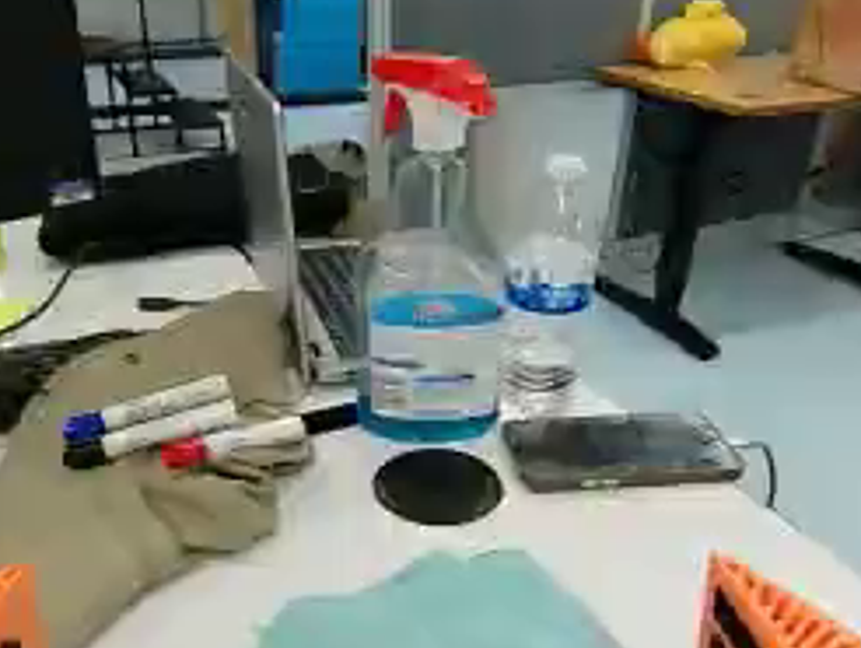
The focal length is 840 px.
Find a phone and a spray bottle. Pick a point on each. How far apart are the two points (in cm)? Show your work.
Phone: pixel (589, 453), depth ~ 60.1 cm
Spray bottle: pixel (435, 295), depth ~ 57.5 cm
Offset in the image plane ~ 15.8 cm
Depth offset = 60.1 - 57.5 = 2.6 cm
Distance = sqrt(offset in the image plane**2 + depth offset**2) = sqrt(15.8**2 + 2.6**2) = 16.0 cm
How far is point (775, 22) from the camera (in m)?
2.600
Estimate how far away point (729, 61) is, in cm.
246.0
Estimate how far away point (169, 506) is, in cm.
52.7
